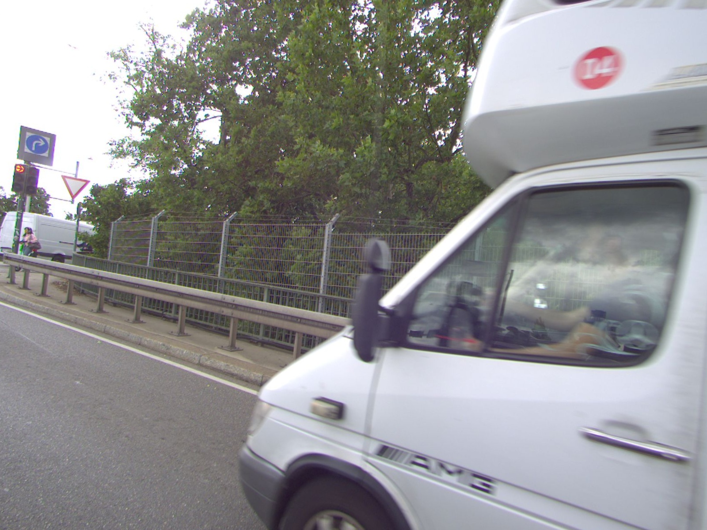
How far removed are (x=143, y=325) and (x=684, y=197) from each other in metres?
8.48

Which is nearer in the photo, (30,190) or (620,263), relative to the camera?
(620,263)

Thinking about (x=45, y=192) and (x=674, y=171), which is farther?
(x=45, y=192)

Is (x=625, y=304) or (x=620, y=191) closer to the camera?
(x=620, y=191)

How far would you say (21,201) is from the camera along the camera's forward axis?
43.8 metres

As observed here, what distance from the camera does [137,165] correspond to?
2045cm

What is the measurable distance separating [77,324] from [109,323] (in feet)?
2.18

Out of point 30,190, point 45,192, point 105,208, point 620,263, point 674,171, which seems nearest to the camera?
point 674,171

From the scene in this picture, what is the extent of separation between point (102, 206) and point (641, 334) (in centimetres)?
1948

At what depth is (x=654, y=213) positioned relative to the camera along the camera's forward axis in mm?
1444

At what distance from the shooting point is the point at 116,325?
7864 mm

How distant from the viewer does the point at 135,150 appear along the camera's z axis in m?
21.0

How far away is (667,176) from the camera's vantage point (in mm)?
1253

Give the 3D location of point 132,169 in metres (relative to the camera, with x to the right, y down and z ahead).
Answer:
(-9.82, -4.10, 20.19)

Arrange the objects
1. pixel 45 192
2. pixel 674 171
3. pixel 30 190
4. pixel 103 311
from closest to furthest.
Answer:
pixel 674 171 → pixel 103 311 → pixel 30 190 → pixel 45 192

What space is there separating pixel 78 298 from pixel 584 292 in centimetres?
1235

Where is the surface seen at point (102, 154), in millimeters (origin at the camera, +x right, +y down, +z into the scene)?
(-11405, -4822, 20674)

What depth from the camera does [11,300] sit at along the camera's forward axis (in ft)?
32.8

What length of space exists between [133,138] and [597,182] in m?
22.7

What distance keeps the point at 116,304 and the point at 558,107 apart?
1087cm

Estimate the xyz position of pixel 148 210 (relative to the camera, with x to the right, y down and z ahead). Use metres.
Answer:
(-8.17, -2.06, 17.95)

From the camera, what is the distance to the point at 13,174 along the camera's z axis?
14003 millimetres

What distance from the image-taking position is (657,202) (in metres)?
1.41
